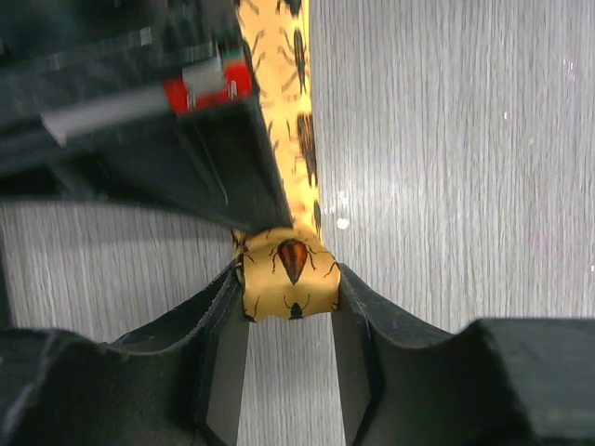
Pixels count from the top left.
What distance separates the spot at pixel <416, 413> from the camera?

54 millimeters.

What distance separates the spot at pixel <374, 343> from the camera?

71 millimeters.

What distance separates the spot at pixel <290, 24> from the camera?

142 millimeters.

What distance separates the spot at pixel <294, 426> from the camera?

188 millimeters.

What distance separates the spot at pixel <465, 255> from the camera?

185 millimeters.

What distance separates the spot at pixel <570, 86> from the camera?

180 millimeters.

